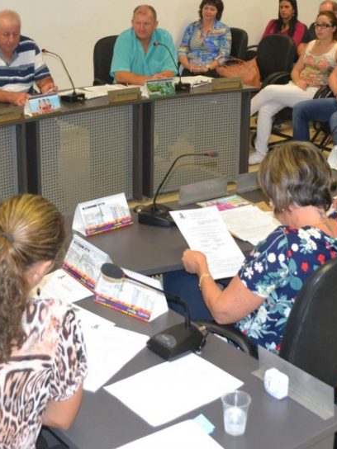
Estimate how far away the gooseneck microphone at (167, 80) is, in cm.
507.8
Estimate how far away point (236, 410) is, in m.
1.68
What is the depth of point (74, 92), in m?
4.68
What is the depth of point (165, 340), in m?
1.99
